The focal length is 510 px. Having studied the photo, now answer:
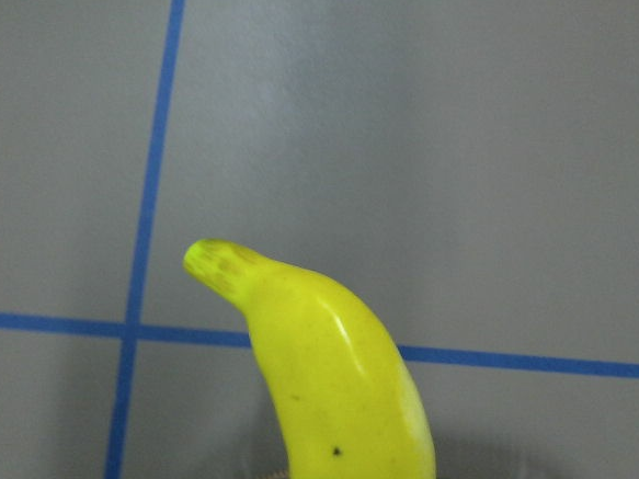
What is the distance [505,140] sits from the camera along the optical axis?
0.39 meters

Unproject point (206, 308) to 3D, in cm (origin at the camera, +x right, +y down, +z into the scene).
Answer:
(-7.7, 4.7, 34.5)

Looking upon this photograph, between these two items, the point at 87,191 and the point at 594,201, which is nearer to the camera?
the point at 87,191

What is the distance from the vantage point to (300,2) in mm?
395

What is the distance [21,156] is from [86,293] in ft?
0.36

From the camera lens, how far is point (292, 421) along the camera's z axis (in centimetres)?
13.6

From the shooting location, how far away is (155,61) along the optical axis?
0.38 metres

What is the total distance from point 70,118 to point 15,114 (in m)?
0.04

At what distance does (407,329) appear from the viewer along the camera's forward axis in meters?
0.35

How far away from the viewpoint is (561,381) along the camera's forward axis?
1.165 ft

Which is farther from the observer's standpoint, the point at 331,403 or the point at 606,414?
the point at 606,414

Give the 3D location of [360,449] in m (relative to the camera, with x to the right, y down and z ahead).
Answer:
(0.010, 0.052, 0.126)

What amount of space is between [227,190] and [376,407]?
0.26m

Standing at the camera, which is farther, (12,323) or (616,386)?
(616,386)

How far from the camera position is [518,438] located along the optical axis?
1.132ft

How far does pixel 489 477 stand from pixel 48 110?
398mm

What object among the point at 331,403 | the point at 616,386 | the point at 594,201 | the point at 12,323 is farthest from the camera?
the point at 594,201

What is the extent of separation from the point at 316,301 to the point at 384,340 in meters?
0.02

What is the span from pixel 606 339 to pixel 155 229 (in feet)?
1.08

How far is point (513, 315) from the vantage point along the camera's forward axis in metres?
0.36

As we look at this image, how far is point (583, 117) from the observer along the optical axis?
396 millimetres

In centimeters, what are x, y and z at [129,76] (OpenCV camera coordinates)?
(-14.0, -12.1, 37.2)

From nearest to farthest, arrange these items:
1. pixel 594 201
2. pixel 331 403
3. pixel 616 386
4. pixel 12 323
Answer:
pixel 331 403
pixel 12 323
pixel 616 386
pixel 594 201
